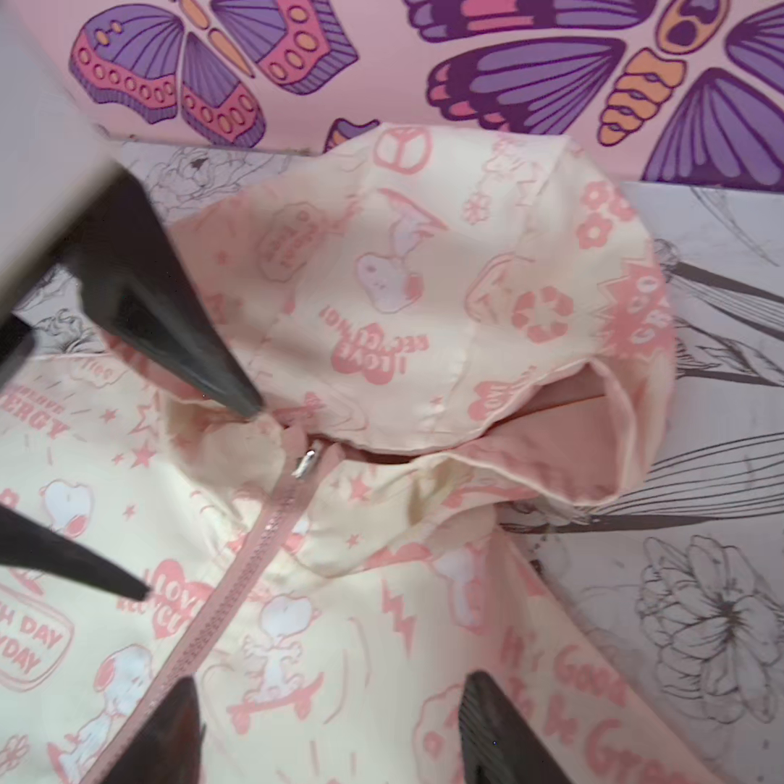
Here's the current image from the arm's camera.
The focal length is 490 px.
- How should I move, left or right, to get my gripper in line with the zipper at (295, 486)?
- Left
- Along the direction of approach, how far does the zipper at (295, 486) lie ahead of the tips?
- 137 mm
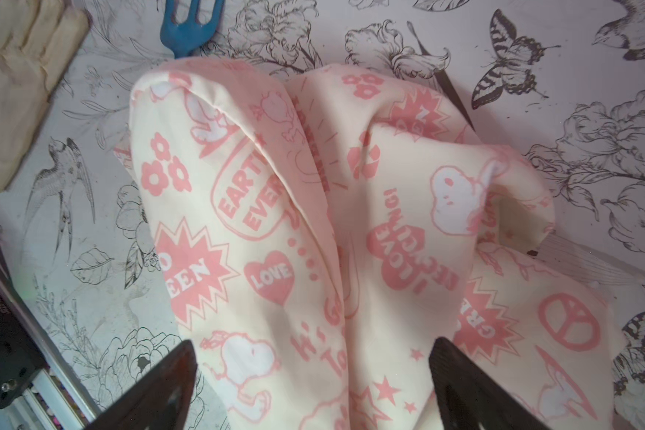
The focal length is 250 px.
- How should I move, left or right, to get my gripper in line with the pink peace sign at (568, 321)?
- Right
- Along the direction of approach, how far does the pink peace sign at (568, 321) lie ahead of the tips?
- 50 mm
